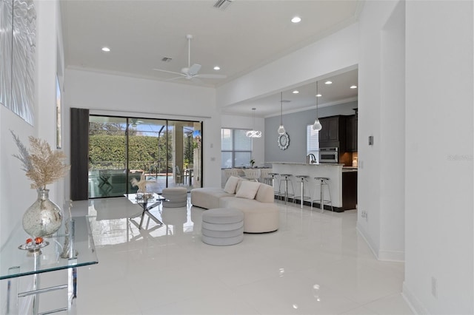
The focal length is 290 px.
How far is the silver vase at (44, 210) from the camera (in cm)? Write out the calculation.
Endpoints: (42, 188), (42, 237)
Physical span ≈ 28.2 cm
Apparent span = 237 - 188 = 49 px
Depth = focal length × physical span / apparent span = 290 × 28.2 / 49 = 166.9 cm
